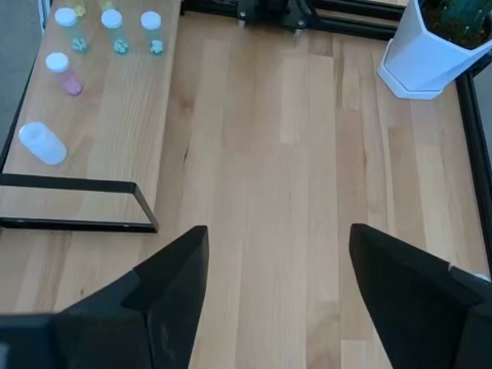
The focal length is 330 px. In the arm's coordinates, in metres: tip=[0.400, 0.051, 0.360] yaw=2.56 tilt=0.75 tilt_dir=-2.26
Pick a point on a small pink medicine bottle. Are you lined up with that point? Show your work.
Small pink medicine bottle: pixel (58, 67)
Spot straight below the gripper: (231, 297)
Error right in the image ~ -0.231 m
Error up in the image ~ 0.267 m
Image right, in the arm's axes = (cos(yaw), sin(yaw)) = (cos(2.56), sin(2.56)) = (-0.836, 0.549)
Image up, in the arm's axes = (-sin(yaw), cos(yaw)) = (-0.549, -0.836)
Move = error right * image right + error up * image up = -0.231 * (-0.836, 0.549) + 0.267 * (-0.549, -0.836) = (0.047, -0.350) m
Target = tip + move = (0.400, 0.051) + (0.047, -0.350) = (0.447, -0.299) m
Distance to move = sqrt(0.047**2 + (-0.350)**2) = 0.353 m
Lined up (within 0.02 m)? 0.353 >= 0.02, so no
